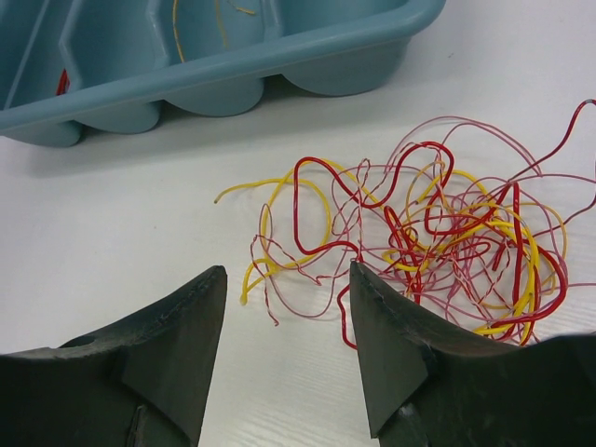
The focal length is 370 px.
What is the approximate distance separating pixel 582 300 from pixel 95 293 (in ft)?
1.31

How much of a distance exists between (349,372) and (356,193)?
0.439 feet

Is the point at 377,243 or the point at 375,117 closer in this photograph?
the point at 377,243

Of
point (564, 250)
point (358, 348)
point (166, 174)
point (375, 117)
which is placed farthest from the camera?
point (166, 174)

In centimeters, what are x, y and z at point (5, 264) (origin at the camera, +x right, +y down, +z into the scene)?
(-34.6, 4.6, 42.7)

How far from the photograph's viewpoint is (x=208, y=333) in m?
0.12

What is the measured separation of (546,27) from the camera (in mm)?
280

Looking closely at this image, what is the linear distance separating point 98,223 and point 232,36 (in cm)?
24.5

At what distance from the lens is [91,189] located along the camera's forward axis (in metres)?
0.41

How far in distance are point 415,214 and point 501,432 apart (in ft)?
0.78

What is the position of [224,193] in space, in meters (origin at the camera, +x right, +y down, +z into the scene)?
(-0.070, -0.031, 0.344)

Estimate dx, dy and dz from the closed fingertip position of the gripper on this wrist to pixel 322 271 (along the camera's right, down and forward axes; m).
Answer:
(0.023, 0.016, 0.134)

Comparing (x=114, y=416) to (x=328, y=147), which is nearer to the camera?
(x=114, y=416)

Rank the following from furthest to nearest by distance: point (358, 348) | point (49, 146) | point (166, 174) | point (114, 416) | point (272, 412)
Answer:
1. point (49, 146)
2. point (166, 174)
3. point (272, 412)
4. point (358, 348)
5. point (114, 416)

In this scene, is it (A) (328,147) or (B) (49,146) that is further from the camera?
(B) (49,146)

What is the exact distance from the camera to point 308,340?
0.886 ft

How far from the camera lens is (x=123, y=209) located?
38.6 centimetres

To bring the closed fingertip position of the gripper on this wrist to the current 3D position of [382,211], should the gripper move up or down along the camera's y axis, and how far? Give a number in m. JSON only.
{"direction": "up", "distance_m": 0.030}

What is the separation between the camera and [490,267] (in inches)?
9.47

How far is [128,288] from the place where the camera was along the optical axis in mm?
349

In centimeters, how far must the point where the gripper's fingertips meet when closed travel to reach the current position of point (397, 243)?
14.2

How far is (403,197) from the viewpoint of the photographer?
278mm

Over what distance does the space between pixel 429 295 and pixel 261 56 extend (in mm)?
200

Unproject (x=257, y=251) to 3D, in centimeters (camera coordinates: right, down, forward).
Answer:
(-3.6, 2.2, 31.0)

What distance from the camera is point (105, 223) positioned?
0.39 m

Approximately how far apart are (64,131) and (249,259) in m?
0.28

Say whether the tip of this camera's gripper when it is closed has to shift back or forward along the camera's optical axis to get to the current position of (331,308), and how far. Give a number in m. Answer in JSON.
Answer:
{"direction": "forward", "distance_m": 0.122}
